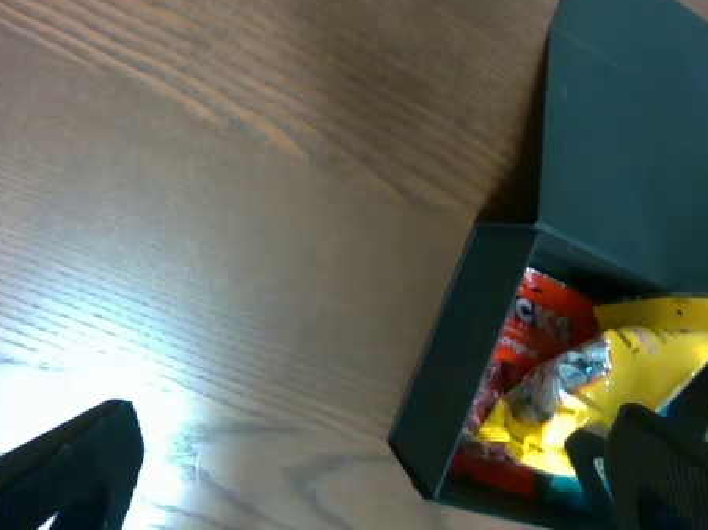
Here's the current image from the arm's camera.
The fingertips would draw level with the yellow packet @ 664,336 after a forward move of 19 centimeters.
The left/right gap between the gripper fingers and the yellow packet @ 664,336 measures 18 centimeters right.
